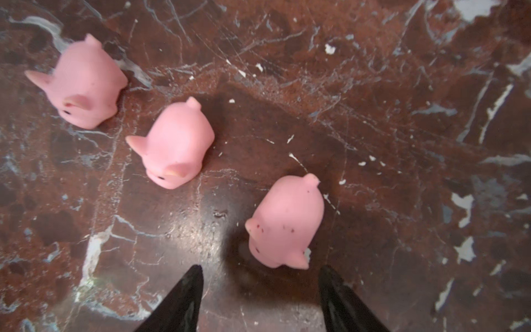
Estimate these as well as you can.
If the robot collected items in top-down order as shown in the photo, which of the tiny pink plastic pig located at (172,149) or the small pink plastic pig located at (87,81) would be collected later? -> The tiny pink plastic pig.
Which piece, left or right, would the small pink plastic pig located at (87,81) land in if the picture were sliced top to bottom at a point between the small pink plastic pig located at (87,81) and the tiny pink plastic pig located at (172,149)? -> Left.
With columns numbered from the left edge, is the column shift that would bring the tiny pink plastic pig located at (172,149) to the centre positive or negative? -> Positive.
